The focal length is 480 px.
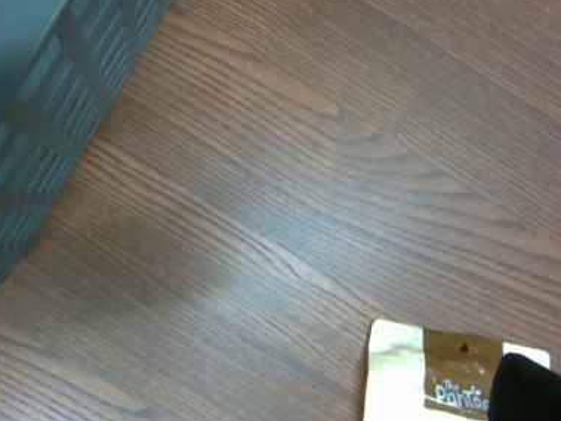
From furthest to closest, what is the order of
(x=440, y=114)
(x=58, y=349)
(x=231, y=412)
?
(x=440, y=114) → (x=231, y=412) → (x=58, y=349)

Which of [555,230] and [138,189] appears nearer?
[138,189]

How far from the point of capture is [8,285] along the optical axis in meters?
0.348

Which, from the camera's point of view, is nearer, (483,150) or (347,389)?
(347,389)

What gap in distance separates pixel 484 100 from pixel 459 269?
0.144 metres

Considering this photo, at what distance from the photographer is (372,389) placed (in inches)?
15.63

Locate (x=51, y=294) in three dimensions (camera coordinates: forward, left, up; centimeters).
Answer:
(35.5, 17.9, -6.5)

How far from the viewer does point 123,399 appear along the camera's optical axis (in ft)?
1.196

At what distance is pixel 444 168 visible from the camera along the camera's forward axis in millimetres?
419

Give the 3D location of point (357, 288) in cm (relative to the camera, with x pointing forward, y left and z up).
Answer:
(40.2, -6.1, -6.3)

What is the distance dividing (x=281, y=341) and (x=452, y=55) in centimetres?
27.7

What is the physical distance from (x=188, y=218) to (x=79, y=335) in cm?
12.5

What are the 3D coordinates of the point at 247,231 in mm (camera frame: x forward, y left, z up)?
(386, 27, -17)

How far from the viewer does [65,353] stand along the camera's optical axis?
35.6 centimetres

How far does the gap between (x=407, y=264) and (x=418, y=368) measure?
84mm

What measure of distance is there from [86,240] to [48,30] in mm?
275

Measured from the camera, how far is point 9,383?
0.348 m

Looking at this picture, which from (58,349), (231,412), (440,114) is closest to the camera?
(58,349)

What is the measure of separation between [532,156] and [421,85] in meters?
0.113

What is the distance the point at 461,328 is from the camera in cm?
41.9

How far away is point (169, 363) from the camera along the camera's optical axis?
1.220 feet

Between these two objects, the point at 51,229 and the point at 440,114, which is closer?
the point at 51,229

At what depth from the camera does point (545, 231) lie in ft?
1.428
